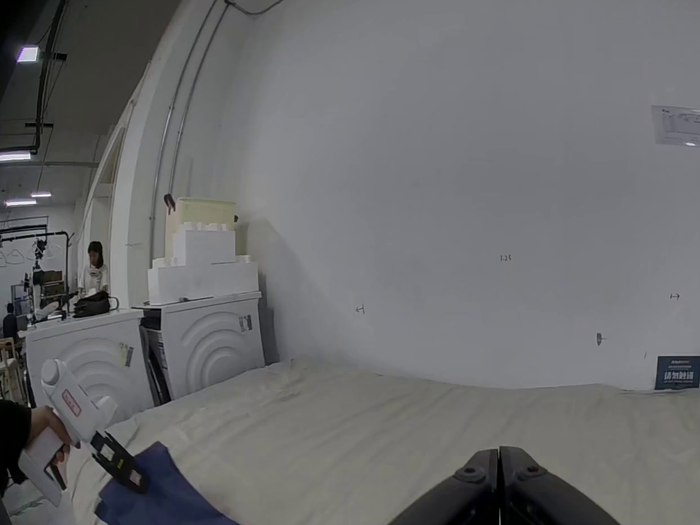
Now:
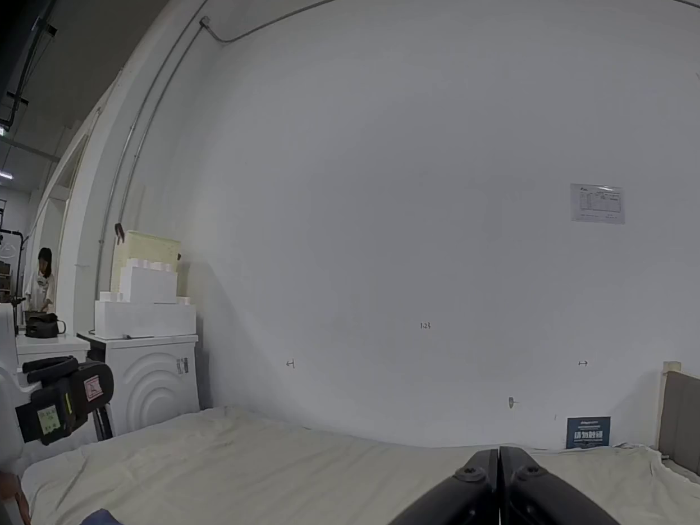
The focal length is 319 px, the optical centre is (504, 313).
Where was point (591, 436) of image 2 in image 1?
[681, 376]
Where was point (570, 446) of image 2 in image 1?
[660, 386]
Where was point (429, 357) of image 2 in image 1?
[511, 291]
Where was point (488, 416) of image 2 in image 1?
[574, 354]
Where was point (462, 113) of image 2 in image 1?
[526, 39]
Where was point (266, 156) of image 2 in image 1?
[319, 106]
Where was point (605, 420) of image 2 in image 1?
[697, 360]
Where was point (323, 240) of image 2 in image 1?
[389, 178]
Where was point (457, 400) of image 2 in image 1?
[542, 336]
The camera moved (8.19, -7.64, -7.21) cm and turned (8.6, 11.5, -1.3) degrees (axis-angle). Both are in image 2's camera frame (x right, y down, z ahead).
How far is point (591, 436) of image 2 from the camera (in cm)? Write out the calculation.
Same point in image 1: (681, 376)
Lens distortion: too large to triangulate
Depth by eye ~ 117.2 cm
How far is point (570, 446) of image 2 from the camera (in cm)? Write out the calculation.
Same point in image 1: (660, 386)
Lens distortion: too large to triangulate
Depth by eye ~ 117.0 cm
